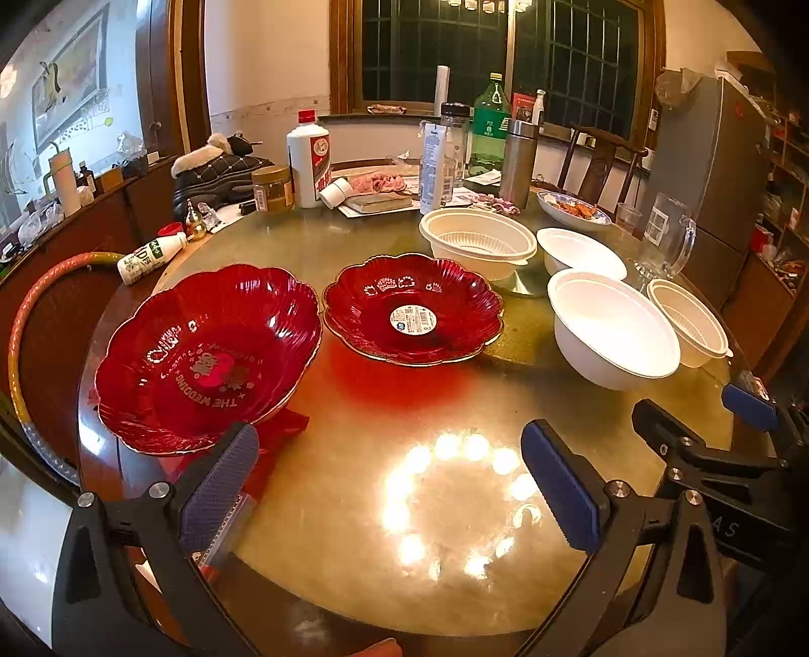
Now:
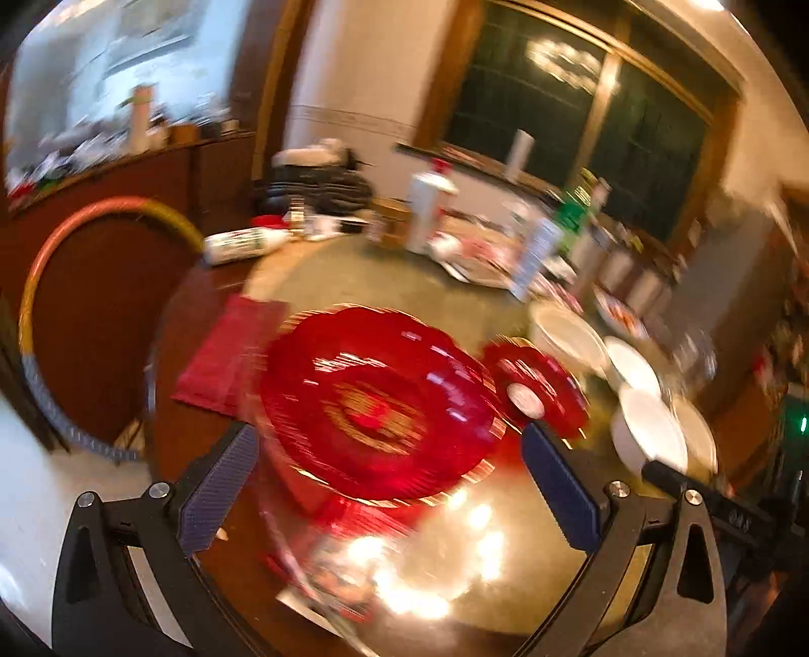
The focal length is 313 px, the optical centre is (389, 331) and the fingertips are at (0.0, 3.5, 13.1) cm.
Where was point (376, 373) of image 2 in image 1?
[217, 332]
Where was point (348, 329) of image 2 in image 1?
[186, 297]
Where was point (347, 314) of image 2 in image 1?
[184, 284]
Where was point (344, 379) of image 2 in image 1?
[188, 346]
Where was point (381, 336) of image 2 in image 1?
[218, 293]
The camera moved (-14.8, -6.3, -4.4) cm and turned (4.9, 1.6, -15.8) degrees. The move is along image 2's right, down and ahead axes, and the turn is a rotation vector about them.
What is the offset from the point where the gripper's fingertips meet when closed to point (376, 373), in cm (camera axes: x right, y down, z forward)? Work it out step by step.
Same point in image 1: (217, 332)
Lens distortion: too large to triangulate
Depth ≈ 30.1 cm
Right of the camera = (x - centre x) · depth / focal length = (376 - 389) · 30.1 / 313 = -1.3 cm
Down from the camera = (y - centre y) · depth / focal length = (373 - 331) · 30.1 / 313 = 4.0 cm
Offset = (right, down, depth) - fingertips = (-1.3, 4.0, 30.1) - (0.0, 3.5, 13.1) = (-1.3, 0.5, 17.0) cm
If I closed now, would that point be between the fingertips? no
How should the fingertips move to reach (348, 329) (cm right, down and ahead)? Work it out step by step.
Same point in image 1: (186, 297)
Lens distortion: too large to triangulate
Depth ≈ 29.8 cm
Right of the camera = (x - centre x) · depth / focal length = (348 - 389) · 29.8 / 313 = -3.9 cm
Down from the camera = (y - centre y) · depth / focal length = (329 - 331) · 29.8 / 313 = -0.2 cm
Offset = (right, down, depth) - fingertips = (-3.9, -0.2, 29.8) - (0.0, 3.5, 13.1) = (-3.9, -3.7, 16.7) cm
If I closed now, would that point be between the fingertips? no
